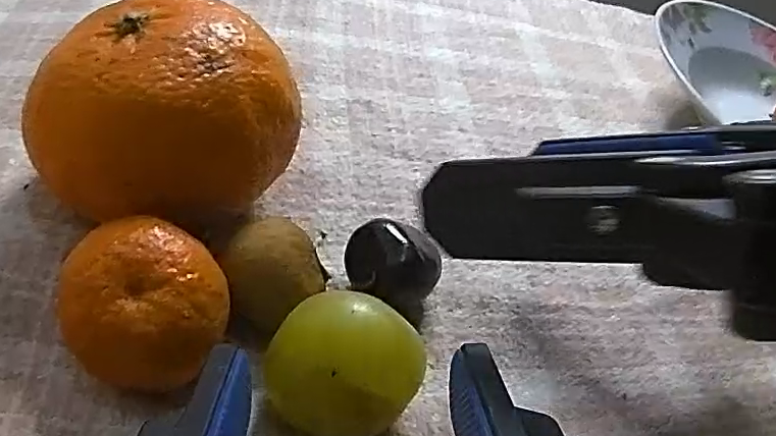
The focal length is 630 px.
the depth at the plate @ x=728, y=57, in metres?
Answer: 0.280 m, roughly.
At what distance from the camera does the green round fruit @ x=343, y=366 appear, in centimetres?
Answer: The camera is 11.8 cm from the green round fruit @ x=343, y=366.
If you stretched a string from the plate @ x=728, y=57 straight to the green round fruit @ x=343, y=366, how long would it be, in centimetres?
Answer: Looks like 27.8 cm.
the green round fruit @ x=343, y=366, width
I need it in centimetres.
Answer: Close to 3.0 cm.
